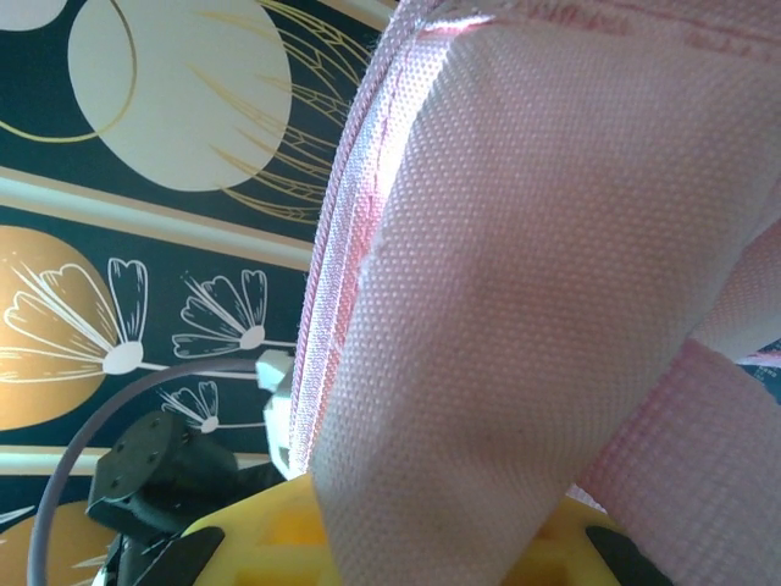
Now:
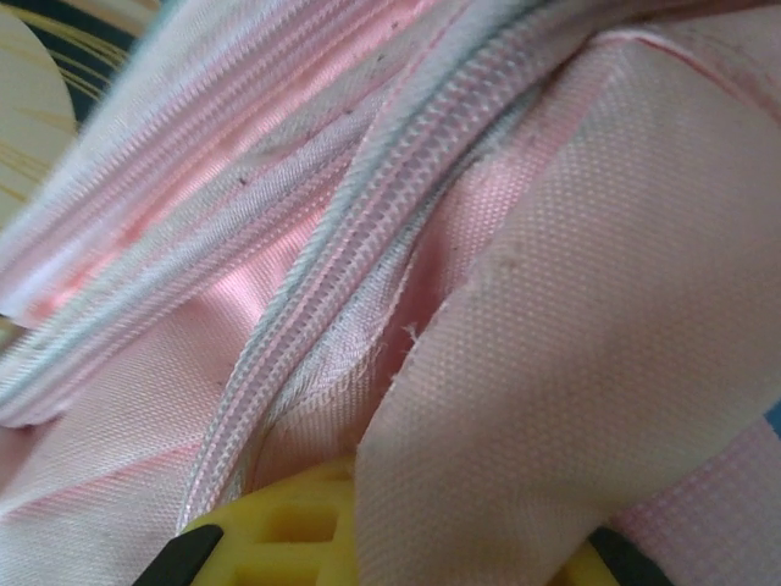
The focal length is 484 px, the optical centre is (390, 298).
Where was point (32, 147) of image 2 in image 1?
[264, 103]
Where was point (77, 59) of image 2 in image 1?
[294, 31]
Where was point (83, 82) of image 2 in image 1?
[297, 50]
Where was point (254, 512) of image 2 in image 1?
on the gripper
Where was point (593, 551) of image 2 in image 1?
on the gripper
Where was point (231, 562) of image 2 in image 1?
on the gripper
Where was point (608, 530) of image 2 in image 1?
on the gripper
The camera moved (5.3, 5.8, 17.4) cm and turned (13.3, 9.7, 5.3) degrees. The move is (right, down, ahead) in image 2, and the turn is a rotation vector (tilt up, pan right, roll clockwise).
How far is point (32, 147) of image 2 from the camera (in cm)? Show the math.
Match in image 1: (264, 103)
Lens distortion: small
Without the rotation = (264, 103) rotated by (-13.3, -9.7, -5.3) degrees = (170, 233)
Parallax in x = 170 - 32 = 138 px
Pixels from centre = 170 - 390 = -220 px
Depth = (focal length * move right - pixels from centre * move ahead) / parallax = (484 * 5.3 - (-220) * 17.4) / 138 = (2565.2 - (-3828)) / 138 = 6393.2 / 138 = 46.3 cm
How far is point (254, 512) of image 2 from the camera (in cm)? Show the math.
Match in image 1: it moves with the camera, so can't triangulate
Depth by eye ≈ 6.7 cm
